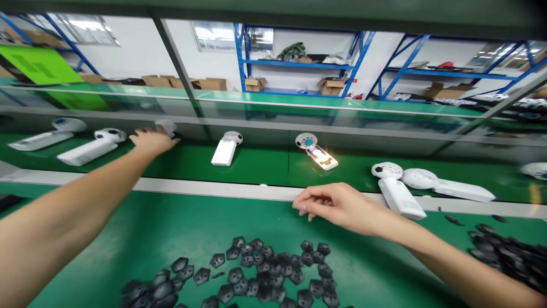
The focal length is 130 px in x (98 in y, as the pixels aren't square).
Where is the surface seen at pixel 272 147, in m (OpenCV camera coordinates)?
(-0.019, -0.017, 0.466)

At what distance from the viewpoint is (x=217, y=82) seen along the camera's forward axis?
2.541 meters

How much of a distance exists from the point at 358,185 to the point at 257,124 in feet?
1.829

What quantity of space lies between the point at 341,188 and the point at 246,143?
1.271 ft

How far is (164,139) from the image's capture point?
0.363 metres

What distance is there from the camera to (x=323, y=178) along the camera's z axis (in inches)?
14.63

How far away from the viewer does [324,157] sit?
0.384m

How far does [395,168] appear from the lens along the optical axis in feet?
1.077

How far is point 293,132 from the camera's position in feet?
1.833

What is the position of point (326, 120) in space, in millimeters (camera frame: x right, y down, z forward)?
(1038, -881, 2832)

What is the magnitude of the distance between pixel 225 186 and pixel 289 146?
0.863 feet

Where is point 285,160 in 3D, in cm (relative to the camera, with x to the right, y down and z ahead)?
(2.5, 3.7, 40.4)

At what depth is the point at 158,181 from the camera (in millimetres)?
303

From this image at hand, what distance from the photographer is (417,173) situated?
12.54 inches

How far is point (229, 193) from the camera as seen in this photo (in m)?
0.289
